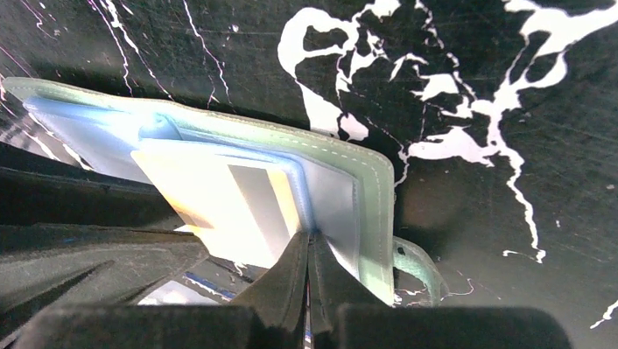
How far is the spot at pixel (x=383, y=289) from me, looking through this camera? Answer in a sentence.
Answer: I'd say 14.9 cm.
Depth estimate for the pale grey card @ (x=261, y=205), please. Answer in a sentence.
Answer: The pale grey card @ (x=261, y=205) sits about 13.3 cm away.
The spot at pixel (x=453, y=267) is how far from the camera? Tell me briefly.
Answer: Looks like 12.6 cm.
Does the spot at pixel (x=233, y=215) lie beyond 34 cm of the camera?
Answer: No.
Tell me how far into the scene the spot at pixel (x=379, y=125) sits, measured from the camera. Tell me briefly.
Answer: Close to 9.0 cm.
